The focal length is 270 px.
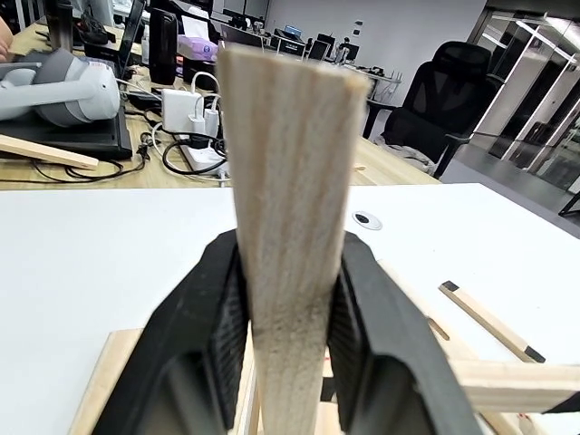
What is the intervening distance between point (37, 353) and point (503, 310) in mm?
551

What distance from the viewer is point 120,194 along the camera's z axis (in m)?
0.418

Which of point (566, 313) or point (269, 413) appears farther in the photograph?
point (566, 313)

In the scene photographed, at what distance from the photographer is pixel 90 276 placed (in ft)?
0.958

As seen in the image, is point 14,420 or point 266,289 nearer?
point 266,289

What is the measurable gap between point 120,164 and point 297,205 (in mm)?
525

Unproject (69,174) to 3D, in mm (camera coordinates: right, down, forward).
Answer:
(-336, -75, 422)

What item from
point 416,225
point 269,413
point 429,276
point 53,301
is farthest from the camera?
point 416,225

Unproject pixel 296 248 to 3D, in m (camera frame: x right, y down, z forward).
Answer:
(0.002, 0.006, 0.063)

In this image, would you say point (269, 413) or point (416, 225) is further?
point (416, 225)

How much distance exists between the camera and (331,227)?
0.198 feet

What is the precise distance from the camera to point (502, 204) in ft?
2.656

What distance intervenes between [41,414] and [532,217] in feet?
3.444

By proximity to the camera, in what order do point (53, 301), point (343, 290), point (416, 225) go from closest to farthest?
point (343, 290), point (53, 301), point (416, 225)

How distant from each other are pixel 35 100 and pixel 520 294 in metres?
0.832

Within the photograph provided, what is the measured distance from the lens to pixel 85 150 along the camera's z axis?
46.4cm

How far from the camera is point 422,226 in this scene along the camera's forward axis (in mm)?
568

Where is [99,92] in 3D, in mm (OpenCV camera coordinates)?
(-320, -221, 465)

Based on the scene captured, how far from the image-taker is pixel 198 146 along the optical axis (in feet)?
1.834

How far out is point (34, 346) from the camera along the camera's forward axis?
0.735 feet

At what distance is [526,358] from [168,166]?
0.608 m

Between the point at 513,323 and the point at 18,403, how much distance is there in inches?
21.38

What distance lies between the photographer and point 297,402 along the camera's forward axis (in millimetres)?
96
